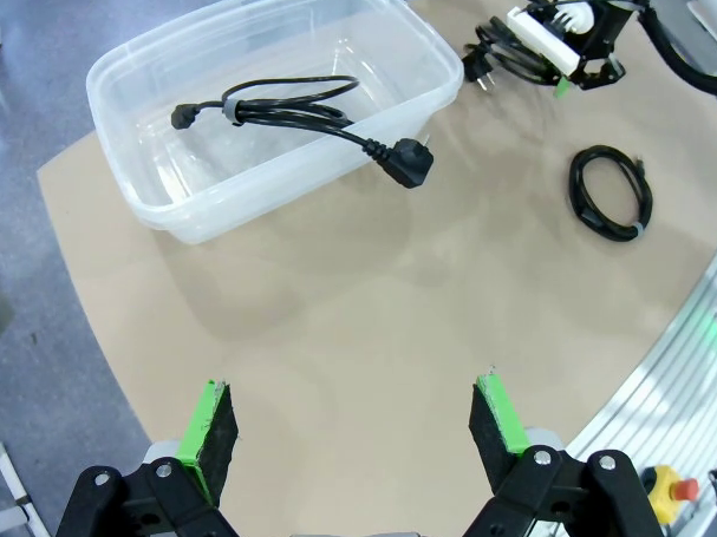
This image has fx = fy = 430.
Between the spot at pixel (384, 268) and the spot at pixel (710, 222), the one lying at greater depth is the spot at pixel (710, 222).
Between the spot at pixel (11, 228) and the spot at pixel (181, 111), the one lying at greater depth is the spot at pixel (11, 228).
Between the spot at pixel (458, 11) and the spot at pixel (353, 90), the one lying at greater depth is the spot at pixel (458, 11).
Along the camera's viewing axis, the spot at pixel (170, 19) is 158 centimeters out.
Straight-line distance, the spot at pixel (11, 228) to the spot at pixel (181, 111): 138 centimeters.
Taking depth into account, the spot at pixel (353, 90) and the spot at pixel (710, 222) are 61 centimeters apart.
